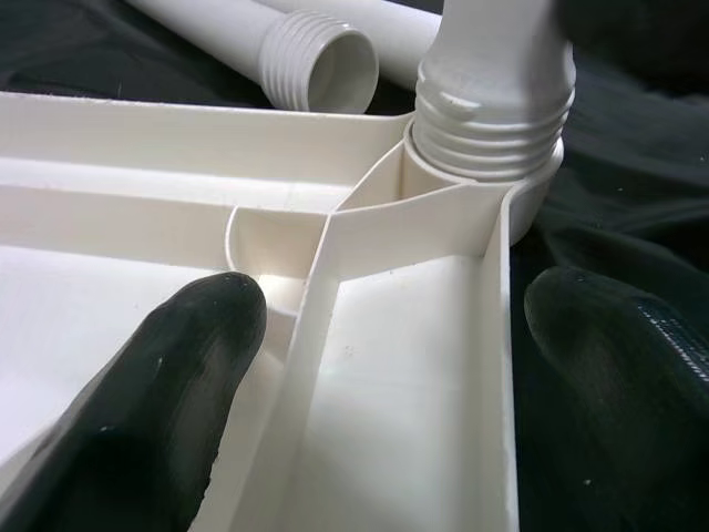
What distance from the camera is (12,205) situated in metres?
0.17

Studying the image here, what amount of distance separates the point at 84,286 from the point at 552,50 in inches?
7.21

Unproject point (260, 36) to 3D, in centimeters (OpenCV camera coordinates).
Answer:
(-4.8, -11.0, 21.5)

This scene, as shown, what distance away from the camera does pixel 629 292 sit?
7.5 centimetres

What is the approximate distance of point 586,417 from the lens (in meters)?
0.08

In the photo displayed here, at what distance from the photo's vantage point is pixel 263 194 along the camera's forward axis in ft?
0.62

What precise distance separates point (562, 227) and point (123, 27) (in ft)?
1.00

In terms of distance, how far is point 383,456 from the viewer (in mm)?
127

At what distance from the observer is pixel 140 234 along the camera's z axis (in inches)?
6.79

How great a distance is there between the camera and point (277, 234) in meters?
0.16

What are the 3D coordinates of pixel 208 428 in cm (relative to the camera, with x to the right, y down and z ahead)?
(-2.4, 2.6, 7.0)

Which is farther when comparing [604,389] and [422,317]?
[422,317]

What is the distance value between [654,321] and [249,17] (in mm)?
230

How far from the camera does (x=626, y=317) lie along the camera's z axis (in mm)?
70

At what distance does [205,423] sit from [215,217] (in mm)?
102

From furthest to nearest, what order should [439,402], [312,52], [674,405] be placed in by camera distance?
[312,52]
[439,402]
[674,405]

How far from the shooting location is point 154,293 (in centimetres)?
17.0

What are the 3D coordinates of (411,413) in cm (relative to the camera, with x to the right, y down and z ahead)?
(1.6, 4.5, 13.4)

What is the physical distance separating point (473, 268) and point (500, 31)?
0.08 metres

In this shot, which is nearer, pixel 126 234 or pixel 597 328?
pixel 597 328

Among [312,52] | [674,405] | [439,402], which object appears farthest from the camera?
[312,52]

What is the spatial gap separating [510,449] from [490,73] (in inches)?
3.97
